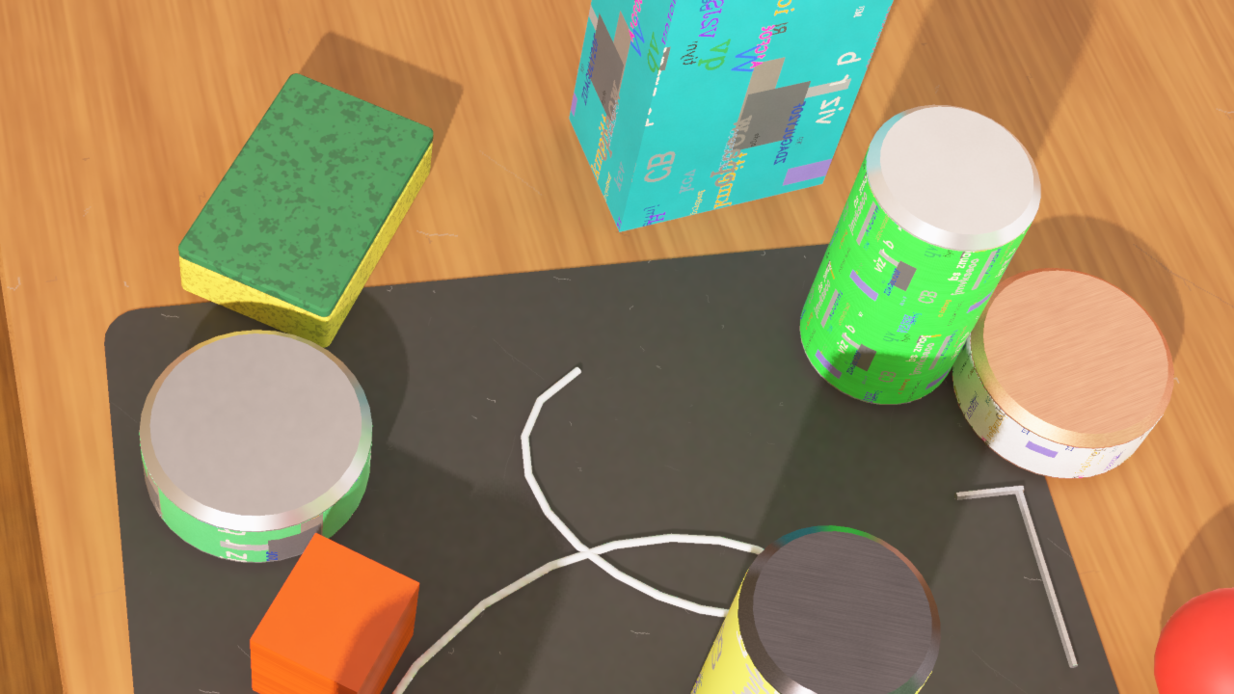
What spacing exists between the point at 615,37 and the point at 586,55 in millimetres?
41

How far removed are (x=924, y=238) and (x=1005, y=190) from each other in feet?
0.126

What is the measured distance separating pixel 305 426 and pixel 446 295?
0.105 meters

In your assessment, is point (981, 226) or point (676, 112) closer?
point (981, 226)

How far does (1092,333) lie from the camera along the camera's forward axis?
803 millimetres

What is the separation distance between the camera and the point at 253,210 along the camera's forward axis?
30.86 inches

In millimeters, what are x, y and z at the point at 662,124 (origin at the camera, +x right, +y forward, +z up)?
(18, 781, 88)

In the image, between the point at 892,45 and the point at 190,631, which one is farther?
the point at 892,45

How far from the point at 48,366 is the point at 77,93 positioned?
13.4 centimetres

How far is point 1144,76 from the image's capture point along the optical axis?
36.56 inches

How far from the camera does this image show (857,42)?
0.782 meters

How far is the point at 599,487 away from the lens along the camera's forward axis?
77.5 centimetres

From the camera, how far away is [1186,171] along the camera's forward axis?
90.2cm

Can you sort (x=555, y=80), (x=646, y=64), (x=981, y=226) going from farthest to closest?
(x=555, y=80) > (x=646, y=64) > (x=981, y=226)

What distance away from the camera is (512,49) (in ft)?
2.901

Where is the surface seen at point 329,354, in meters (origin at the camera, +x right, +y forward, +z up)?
(-0.109, 0.751, -0.003)

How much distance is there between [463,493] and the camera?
2.511 feet
